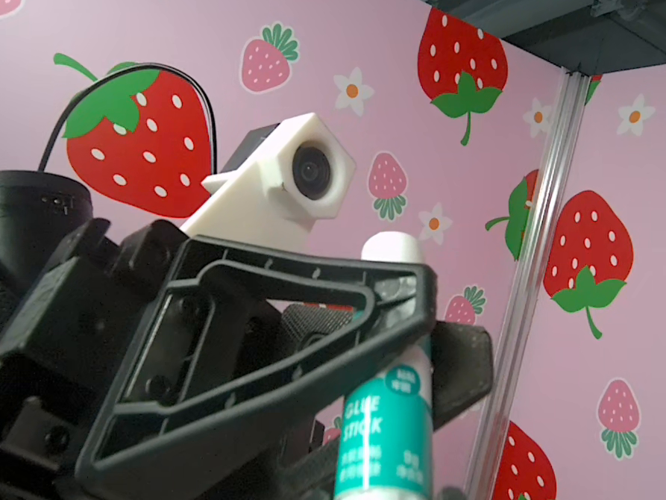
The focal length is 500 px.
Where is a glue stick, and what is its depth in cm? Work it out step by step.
Pixel: (385, 439)
Edges: (338, 468), (431, 469)
Apparent size = sqrt((431 - 338)^2 + (469 - 468)^2) = 93 px
Physical size: about 1.7 cm
Depth = focal length * physical size / apparent size = 500 * 1.7 / 93 = 9.1 cm
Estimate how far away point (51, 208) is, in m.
0.206
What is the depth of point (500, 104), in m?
0.802
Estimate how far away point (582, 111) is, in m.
0.836
